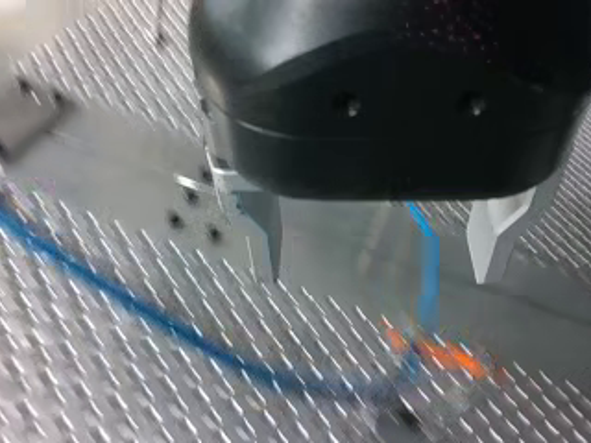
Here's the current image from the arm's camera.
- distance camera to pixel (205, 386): 13.1 inches.
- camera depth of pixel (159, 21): 25.1 inches.
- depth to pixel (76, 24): 23.5 inches.
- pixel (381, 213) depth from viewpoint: 19.2 inches.
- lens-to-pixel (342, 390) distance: 13.8 inches.
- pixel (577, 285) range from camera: 18.6 inches.
